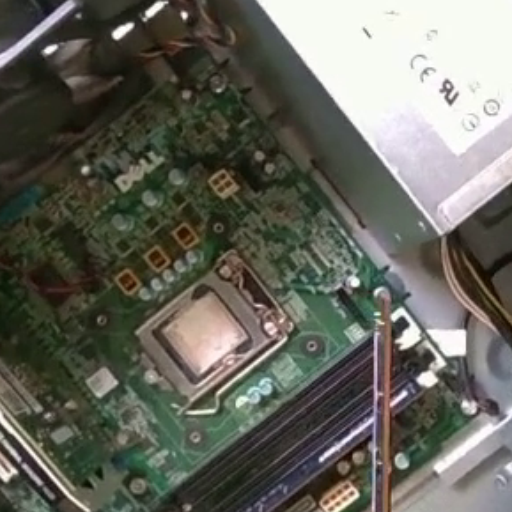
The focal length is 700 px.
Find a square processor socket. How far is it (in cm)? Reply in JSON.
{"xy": [215, 330], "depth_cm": 34.8}
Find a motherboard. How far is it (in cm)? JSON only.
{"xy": [121, 365], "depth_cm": 35.3}
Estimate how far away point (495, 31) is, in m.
0.20
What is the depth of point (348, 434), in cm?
33.6
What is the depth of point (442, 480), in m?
0.38
